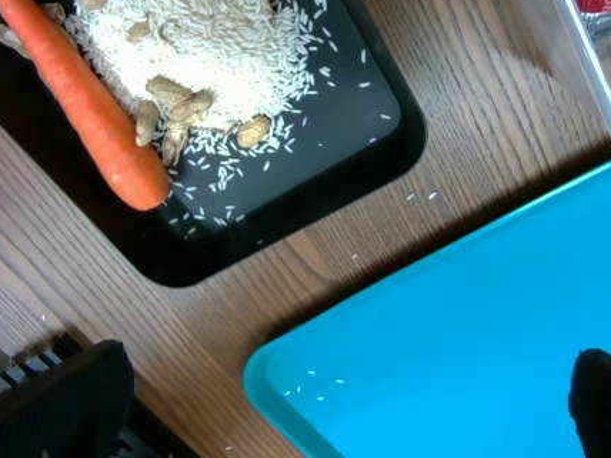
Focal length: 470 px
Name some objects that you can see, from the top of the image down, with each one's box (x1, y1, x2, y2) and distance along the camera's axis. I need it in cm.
- peanut: [146, 76, 193, 108], 25.2 cm
- peanut: [136, 101, 160, 147], 25.7 cm
- peanut: [237, 116, 271, 148], 26.9 cm

